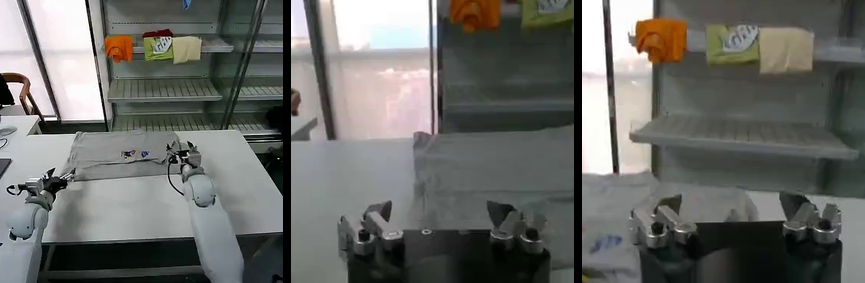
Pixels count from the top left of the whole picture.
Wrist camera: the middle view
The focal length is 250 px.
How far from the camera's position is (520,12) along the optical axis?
93.5 centimetres

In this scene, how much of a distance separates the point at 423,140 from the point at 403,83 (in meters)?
1.16

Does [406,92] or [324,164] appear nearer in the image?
[324,164]

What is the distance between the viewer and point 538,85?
4.423 feet

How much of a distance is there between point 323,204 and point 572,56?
1455 millimetres

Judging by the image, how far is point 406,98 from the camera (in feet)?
5.29

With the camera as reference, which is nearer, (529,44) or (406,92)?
(529,44)

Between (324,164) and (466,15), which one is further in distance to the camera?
(466,15)

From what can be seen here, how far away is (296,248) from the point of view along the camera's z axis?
24.0 centimetres

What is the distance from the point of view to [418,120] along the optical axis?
166.0 cm

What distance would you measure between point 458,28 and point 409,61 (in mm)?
379

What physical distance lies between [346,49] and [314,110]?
0.46 metres

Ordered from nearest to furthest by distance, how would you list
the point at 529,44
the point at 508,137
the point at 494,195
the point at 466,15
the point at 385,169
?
the point at 494,195, the point at 385,169, the point at 508,137, the point at 466,15, the point at 529,44

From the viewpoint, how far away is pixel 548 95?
1.14m

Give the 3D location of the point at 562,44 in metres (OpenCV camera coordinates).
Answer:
(0.671, -0.498, 1.329)

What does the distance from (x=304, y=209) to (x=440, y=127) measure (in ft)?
2.31

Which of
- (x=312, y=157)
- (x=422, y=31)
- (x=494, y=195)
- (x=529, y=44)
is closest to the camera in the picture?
(x=494, y=195)

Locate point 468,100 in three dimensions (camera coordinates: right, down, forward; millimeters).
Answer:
(153, -178, 1108)

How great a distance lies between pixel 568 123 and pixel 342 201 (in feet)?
4.75

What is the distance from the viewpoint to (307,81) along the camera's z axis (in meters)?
1.60

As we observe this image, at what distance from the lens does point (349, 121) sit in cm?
168.2

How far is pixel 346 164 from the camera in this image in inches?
16.09

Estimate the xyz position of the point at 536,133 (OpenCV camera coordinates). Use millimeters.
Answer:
(212, -16, 523)
